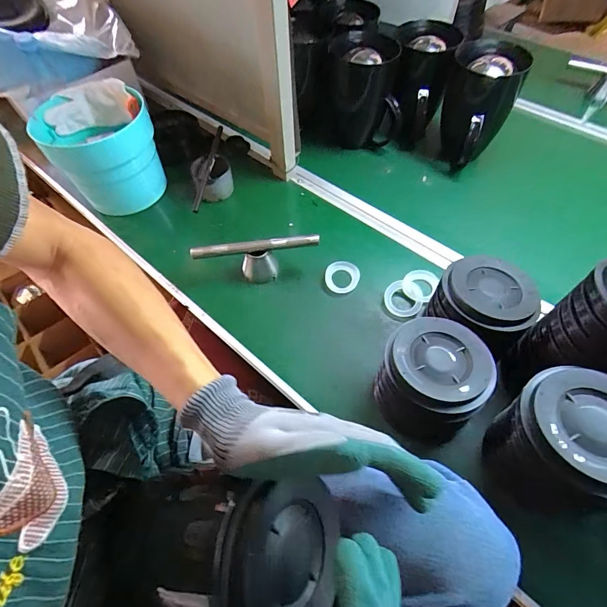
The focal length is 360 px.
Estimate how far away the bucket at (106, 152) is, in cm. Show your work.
Endpoints: (67, 95), (96, 210)
Physical span ≈ 22.3 cm
Span in pixels = √((96 − 67)² + (210 − 95)²) = 119 px
Distance = focal length × physical span ÷ span in pixels = 360 × 22.3 ÷ 119 = 67.5 cm
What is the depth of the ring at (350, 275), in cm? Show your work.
Endpoints: (324, 277), (360, 277)
Physical span ≈ 6.1 cm
Span in pixels = 360 − 324 = 36 px
Distance = focal length × physical span ÷ span in pixels = 360 × 6.1 ÷ 36 = 61.0 cm
